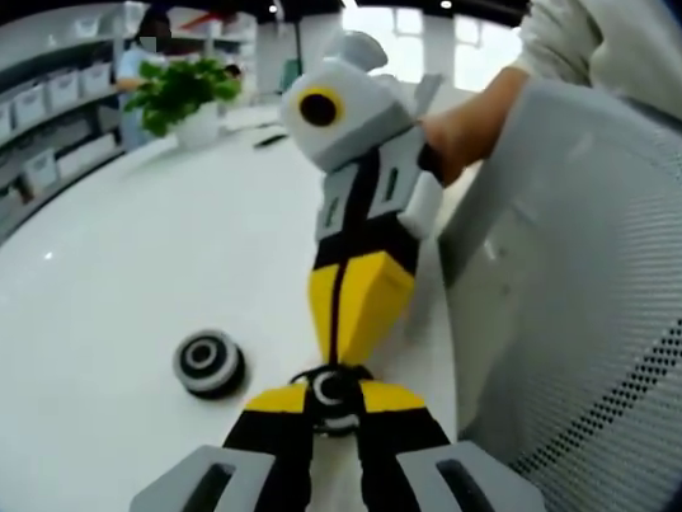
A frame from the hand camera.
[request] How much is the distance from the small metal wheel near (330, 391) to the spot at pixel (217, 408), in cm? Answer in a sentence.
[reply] distance from the small metal wheel near (330, 391) to the spot at pixel (217, 408) is roughly 6.9 centimetres
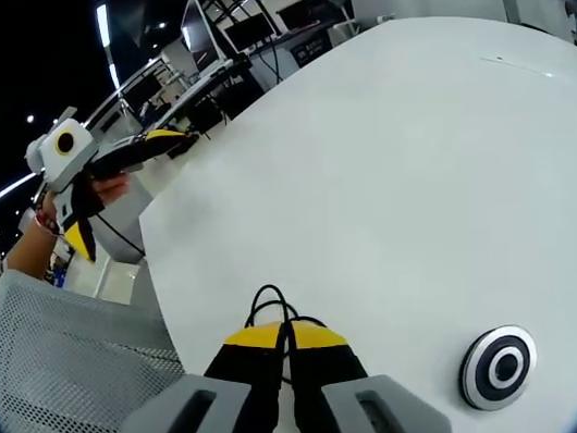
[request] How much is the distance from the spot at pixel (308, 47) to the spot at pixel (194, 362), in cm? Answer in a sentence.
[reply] distance from the spot at pixel (308, 47) to the spot at pixel (194, 362) is roughly 226.4 centimetres
